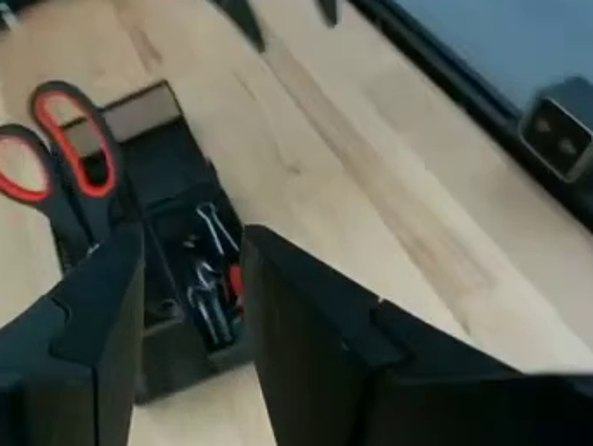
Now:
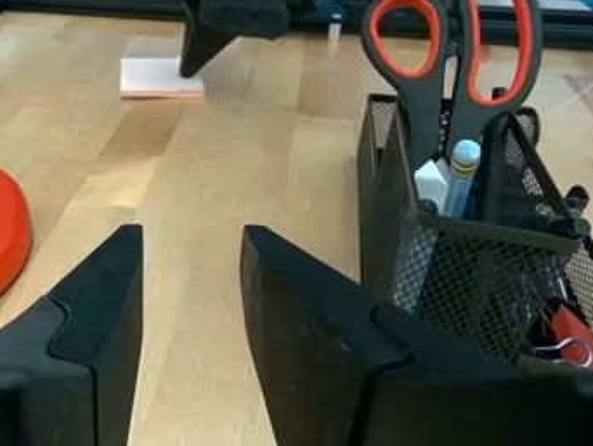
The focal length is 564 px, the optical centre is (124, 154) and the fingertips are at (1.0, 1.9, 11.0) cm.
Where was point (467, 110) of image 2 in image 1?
[90, 204]
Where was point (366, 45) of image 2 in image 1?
out of view
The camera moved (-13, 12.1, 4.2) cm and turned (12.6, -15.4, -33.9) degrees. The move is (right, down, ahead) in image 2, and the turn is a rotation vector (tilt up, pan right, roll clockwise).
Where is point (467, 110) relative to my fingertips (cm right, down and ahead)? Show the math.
Match in image 1: (90, 204)
Lens distortion: small
Without the rotation = (90, 204) rotated by (-12.6, 15.4, 33.9) degrees = (175, 344)
Disparity in x = 175 - 467 = -292 px
Pixels from centre = 175 - 124 = 51 px
Depth = (focal length * move right - pixels from centre * move ahead) / disparity = (564 * (-13) - 51 * 4.2) / (-292) = (-7332 - 214.2) / (-292) = -7546.2 / (-292) = 25.8 cm
Right of the camera: about 15.9 cm
Down from the camera: about -2.1 cm
From the fingertips = (right, down, depth) - fingertips = (15.9, -2.1, 25.8) - (1.0, 1.9, 11.0) = (14.9, -4.0, 14.8) cm
Between the fingers? no
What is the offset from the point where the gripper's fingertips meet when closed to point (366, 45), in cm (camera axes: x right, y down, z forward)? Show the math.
Match in image 1: out of view, so can't triangulate
Estimated depth: about 27.7 cm
Right of the camera = (x - centre x) * depth / focal length = (366 - 124) * 27.7 / 564 = 11.9 cm
Down from the camera = (y - centre y) * depth / focal length = (45 - 154) * 27.7 / 564 = -5.4 cm
From the fingertips = (right, down, depth) - fingertips = (11.9, -5.4, 27.7) - (1.0, 1.9, 11.0) = (10.9, -7.3, 16.7) cm
Between the fingers? no
